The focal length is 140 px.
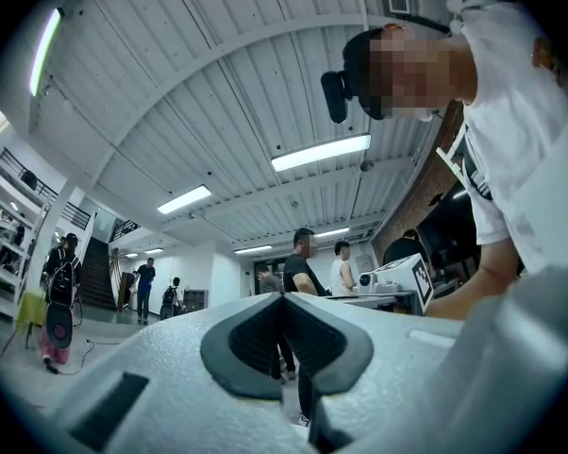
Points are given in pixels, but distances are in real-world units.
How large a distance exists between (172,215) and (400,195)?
5369 mm

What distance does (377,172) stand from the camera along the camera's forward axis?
2.31m

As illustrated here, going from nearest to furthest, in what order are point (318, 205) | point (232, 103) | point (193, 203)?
1. point (232, 103)
2. point (193, 203)
3. point (318, 205)

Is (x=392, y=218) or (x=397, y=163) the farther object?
(x=392, y=218)

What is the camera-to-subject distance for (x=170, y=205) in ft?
6.61

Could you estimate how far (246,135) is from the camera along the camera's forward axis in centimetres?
169.0

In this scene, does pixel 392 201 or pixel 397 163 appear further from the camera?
pixel 392 201

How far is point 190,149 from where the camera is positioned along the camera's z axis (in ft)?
5.60

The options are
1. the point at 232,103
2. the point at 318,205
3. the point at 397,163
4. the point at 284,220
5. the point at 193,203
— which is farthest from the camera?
the point at 284,220

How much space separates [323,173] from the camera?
243.7 cm

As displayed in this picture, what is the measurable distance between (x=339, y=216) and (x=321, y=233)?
2.315 feet

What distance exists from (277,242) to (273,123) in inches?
131.36

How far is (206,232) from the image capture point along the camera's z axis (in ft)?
12.77

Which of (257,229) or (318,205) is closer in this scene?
(318,205)

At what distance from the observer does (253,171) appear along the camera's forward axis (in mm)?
2259

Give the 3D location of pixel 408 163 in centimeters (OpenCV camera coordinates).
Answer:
(241.3, -121.9, 211.7)

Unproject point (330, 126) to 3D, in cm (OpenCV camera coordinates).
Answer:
(64.8, -138.0, 167.4)

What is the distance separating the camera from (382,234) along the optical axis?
4.14 m

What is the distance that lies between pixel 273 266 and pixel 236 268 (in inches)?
50.40

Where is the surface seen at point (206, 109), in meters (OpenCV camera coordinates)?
(-0.933, -1.409, 1.287)

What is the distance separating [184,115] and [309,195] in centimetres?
259.2

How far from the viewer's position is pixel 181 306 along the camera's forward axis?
3.06m

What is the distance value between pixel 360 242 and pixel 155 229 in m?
6.52
